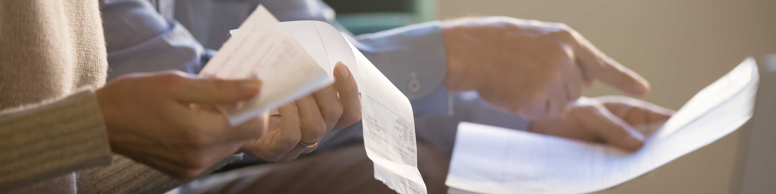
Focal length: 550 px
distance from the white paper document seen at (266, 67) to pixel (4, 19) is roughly 358 millimetres
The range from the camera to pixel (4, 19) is 598 millimetres.
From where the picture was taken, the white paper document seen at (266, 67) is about 445 millimetres away.
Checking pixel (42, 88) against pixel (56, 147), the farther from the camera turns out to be pixel (42, 88).
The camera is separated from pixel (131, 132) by 450 millimetres.
